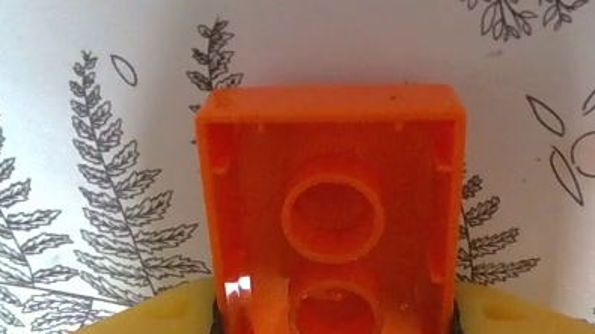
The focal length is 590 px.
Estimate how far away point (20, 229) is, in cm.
9.4
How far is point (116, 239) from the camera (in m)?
0.094
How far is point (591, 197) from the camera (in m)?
0.085
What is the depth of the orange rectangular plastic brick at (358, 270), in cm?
7.5
